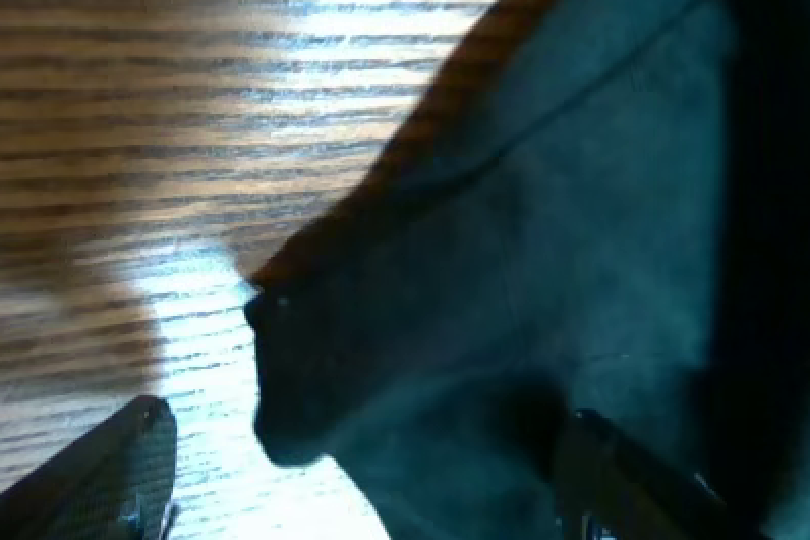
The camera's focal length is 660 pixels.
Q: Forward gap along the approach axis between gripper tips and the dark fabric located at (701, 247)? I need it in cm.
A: Something like 2.4 cm.
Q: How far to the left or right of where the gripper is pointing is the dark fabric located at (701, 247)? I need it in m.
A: 0.055 m to the right, roughly.
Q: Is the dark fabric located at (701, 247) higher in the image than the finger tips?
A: Yes.
